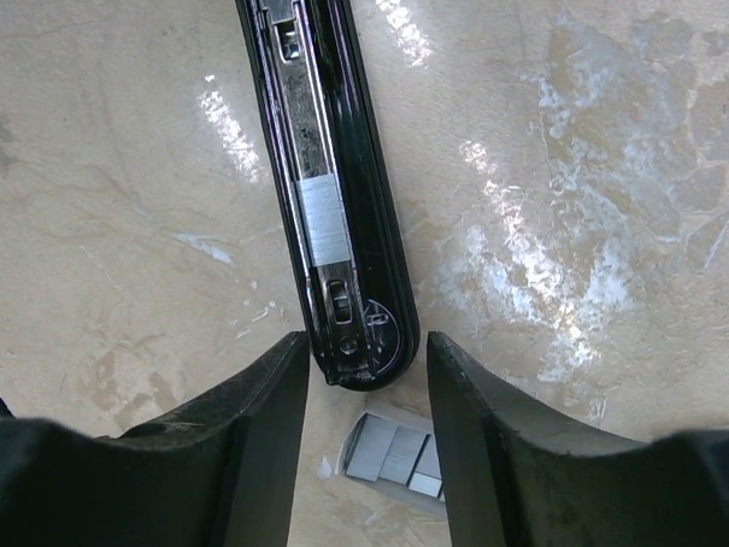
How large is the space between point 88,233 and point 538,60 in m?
0.18

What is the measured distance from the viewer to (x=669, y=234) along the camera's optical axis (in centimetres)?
16.4

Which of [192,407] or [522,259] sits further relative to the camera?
[522,259]

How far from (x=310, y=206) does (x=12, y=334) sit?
0.15 m

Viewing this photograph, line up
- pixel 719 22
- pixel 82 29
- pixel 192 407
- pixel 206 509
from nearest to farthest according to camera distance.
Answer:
pixel 206 509 < pixel 192 407 < pixel 719 22 < pixel 82 29

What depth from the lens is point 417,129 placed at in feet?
0.55

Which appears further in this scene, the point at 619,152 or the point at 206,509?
the point at 619,152

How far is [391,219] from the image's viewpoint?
167 mm

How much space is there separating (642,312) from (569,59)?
0.304 feet

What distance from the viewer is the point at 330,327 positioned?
0.14 m

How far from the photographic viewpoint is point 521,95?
0.532 feet

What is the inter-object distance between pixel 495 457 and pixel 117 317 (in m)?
0.17

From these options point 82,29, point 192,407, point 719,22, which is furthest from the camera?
point 82,29

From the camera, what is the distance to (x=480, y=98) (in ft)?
0.54

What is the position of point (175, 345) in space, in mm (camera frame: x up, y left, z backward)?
(-29, 76, -191)

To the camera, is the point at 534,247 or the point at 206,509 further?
the point at 534,247

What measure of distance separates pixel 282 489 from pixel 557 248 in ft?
0.40

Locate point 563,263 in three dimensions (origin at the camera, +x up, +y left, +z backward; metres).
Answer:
(0.004, -0.072, -0.170)

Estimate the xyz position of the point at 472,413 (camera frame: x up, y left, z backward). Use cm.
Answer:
(-2.5, -1.9, -8.4)

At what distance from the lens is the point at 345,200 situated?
5.66 inches

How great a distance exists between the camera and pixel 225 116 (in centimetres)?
17.4

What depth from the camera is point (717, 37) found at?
153mm

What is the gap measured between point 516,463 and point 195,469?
0.04 m
